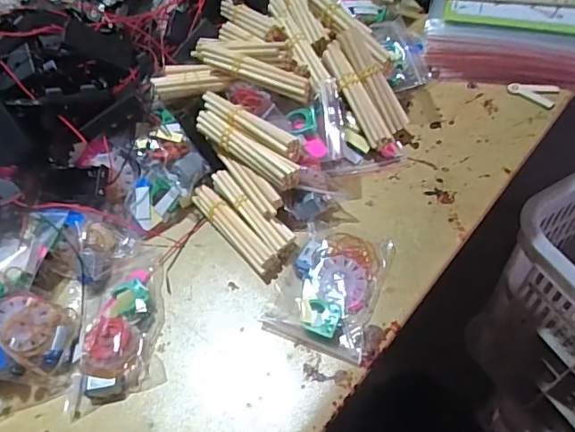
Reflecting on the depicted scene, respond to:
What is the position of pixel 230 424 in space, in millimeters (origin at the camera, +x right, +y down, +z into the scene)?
(-39, 142, 340)

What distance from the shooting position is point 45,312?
0.38m

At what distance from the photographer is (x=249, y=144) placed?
0.42m

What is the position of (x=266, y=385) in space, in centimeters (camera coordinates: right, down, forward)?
(-1.5, 11.9, 35.2)

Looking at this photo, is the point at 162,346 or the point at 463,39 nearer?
the point at 162,346

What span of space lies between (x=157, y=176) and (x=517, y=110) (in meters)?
0.34

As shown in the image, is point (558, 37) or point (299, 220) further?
point (558, 37)

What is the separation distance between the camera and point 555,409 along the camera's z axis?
2.025 feet

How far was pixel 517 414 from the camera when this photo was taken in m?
0.77

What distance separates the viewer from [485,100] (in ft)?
1.60

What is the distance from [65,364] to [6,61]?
24.6cm

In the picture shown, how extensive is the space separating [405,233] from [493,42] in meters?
0.23

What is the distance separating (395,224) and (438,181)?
0.06 metres

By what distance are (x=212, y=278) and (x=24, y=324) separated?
143 millimetres

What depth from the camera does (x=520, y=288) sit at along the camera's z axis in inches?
22.54

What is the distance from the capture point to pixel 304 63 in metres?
0.46

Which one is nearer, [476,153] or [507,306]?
[476,153]

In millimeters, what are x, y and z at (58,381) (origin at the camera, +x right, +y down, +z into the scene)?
(-170, 123, 370)

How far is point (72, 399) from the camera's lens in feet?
1.19

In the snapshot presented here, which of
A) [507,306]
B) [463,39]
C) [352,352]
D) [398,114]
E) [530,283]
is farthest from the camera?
[507,306]

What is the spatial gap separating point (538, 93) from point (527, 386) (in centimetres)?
39.6

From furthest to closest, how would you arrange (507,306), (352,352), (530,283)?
(507,306)
(530,283)
(352,352)

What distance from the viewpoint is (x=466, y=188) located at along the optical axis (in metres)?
0.43
